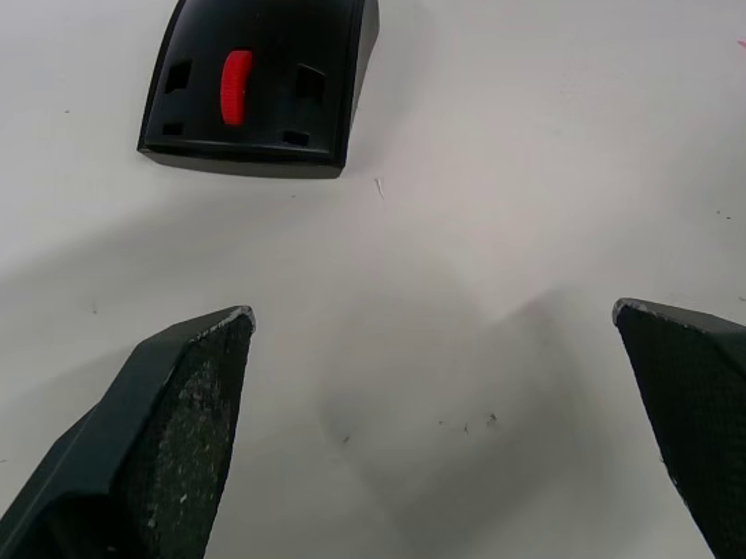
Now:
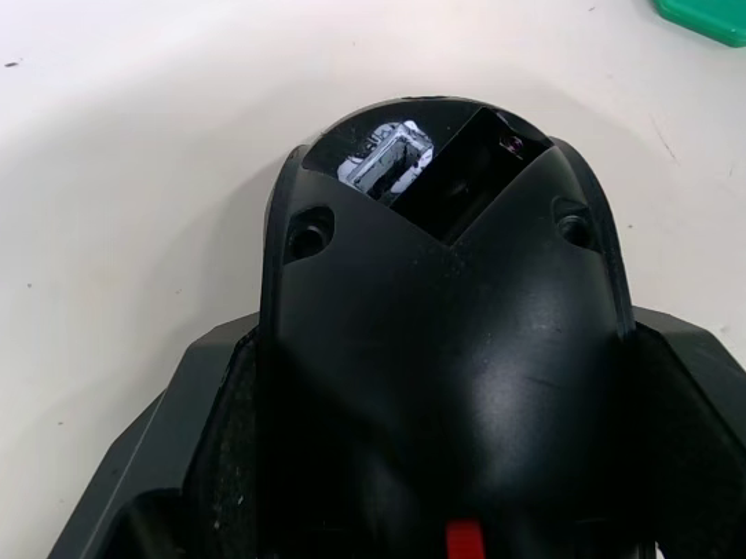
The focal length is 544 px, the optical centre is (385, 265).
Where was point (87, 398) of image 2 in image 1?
[65, 54]
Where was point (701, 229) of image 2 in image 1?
[452, 43]
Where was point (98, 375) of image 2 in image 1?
[75, 46]
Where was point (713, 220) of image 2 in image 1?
[461, 41]
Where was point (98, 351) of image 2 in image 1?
[79, 38]
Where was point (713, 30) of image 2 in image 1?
out of view
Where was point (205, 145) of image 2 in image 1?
out of view
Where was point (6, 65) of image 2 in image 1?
out of view
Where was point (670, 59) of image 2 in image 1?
out of view
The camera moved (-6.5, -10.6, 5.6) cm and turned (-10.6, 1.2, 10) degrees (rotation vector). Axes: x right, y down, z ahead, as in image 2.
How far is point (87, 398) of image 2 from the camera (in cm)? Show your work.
Same point in image 1: (65, 54)
Lens distortion: small
With the camera's turn undone = (65, 54) rotated by (10.6, -1.2, -10) degrees = (-24, -7)
Shift in y = -7 - 398 = -405 px
Pixels from centre = -7 - 265 = -272 px
Depth = (focal length · move down - pixels from centre · move ahead) / shift = (544 · (-10.6) - (-272) · 5.6) / (-405) = (-5766.4 - (-1523.2)) / (-405) = -4243.2 / (-405) = 10.5 cm
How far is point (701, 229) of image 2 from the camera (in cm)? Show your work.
Same point in image 1: (452, 43)
Lens distortion: small
With the camera's turn undone = (452, 43) rotated by (10.6, -1.2, -10) degrees = (394, -93)
Shift in y = -93 - 229 = -322 px
Pixels from centre = -93 - 265 = -358 px
Depth = (focal length · move down - pixels from centre · move ahead) / shift = (544 · (-10.6) - (-358) · 5.6) / (-322) = (-5766.4 - (-2004.8)) / (-322) = -3761.6 / (-322) = 11.7 cm
